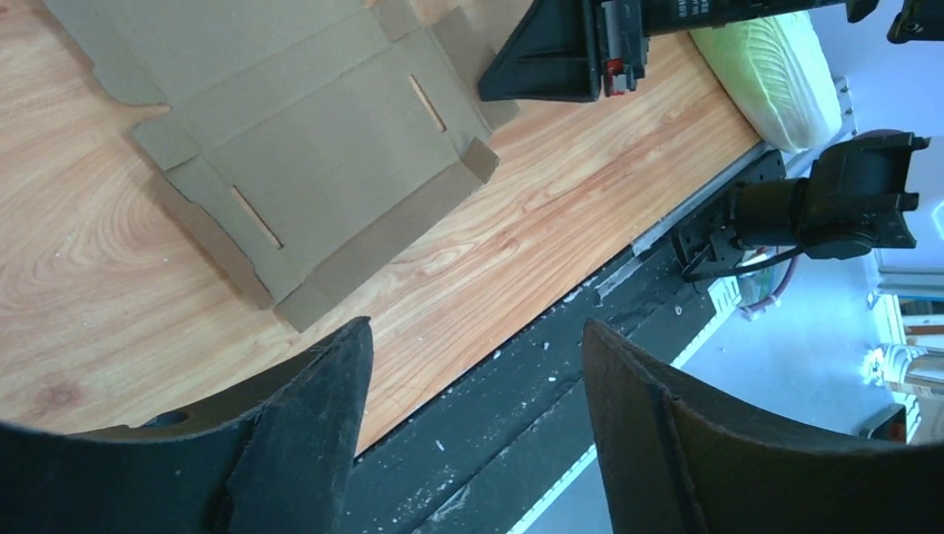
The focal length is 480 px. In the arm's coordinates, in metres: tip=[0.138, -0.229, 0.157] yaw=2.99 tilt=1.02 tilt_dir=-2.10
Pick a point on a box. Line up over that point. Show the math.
Box: pixel (316, 147)
Going straight down, the gripper lands at: (341, 304)
Offset right in the picture ≈ -0.017 m
Offset up in the picture ≈ 0.089 m
Picture right, in the arm's axes = (cos(yaw), sin(yaw)) = (cos(2.99), sin(2.99)) = (-0.989, 0.151)
Picture up, in the arm's axes = (-sin(yaw), cos(yaw)) = (-0.151, -0.989)
Move = offset right · picture right + offset up · picture up = -0.017 · (-0.989, 0.151) + 0.089 · (-0.151, -0.989) = (0.003, -0.091) m
Goal = tip + move = (0.138, -0.229) + (0.003, -0.091) = (0.141, -0.320) m
Distance to move = √(0.003² + (-0.091)²) = 0.091 m
Already lined up (within 0.02 m)? 0.091 ≥ 0.02, so no
